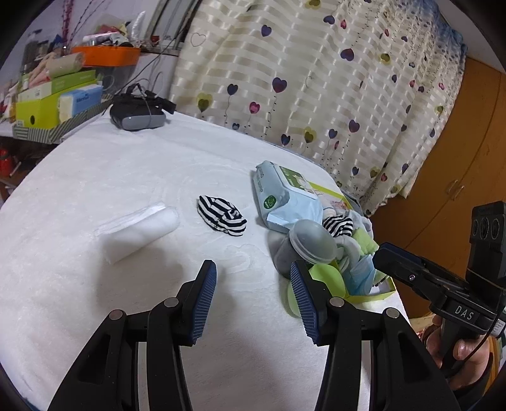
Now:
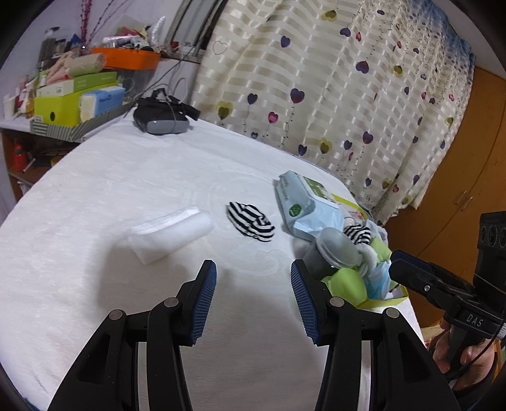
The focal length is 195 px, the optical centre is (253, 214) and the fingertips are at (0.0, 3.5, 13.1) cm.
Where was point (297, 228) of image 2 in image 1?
[270, 221]
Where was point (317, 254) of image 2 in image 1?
[291, 248]
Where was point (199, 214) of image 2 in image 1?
[164, 210]
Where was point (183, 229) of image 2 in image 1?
[148, 227]
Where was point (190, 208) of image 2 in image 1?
[156, 205]
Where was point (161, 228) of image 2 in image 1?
[125, 226]
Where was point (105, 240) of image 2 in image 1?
[76, 241]
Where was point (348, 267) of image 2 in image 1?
[324, 262]
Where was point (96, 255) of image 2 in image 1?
[67, 257]
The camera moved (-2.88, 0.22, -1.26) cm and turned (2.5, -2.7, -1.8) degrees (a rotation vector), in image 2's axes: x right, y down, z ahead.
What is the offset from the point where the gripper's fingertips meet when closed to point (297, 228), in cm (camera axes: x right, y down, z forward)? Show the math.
Same point in image 1: (270, 221)
Lens distortion: small
Corrected for the turn = (270, 221) rotated by (-2.5, 2.7, 1.8) degrees = (279, 230)
Shift in x = 279 − 297 = -18 px
Pixels from centre = 279 − 253 = 26 px
Depth = (focal length × move right − pixels from centre × move ahead) ÷ shift = (195 × (-2.88) − 26 × (-1.26)) ÷ (-18) = (-561.6 − (-32.76)) ÷ (-18) = -528.84 ÷ (-18) = 29.4 cm
Right of the camera ≈ 6.8 cm
Down from the camera ≈ 2.2 cm
Offset = (right, down, depth) − fingertips = (6.8, 2.2, 29.4) − (0.0, 3.5, 13.1) = (6.8, -1.3, 16.3) cm
Between the fingers? no
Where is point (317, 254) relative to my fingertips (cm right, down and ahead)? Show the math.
Same point in image 1: (291, 248)
Lens distortion: too large to triangulate
Depth ≈ 24.1 cm
Right of the camera ≈ 8.5 cm
Down from the camera ≈ 5.2 cm
Offset = (right, down, depth) − fingertips = (8.5, 5.2, 24.1) − (0.0, 3.5, 13.1) = (8.5, 1.7, 11.0) cm
Between the fingers? no
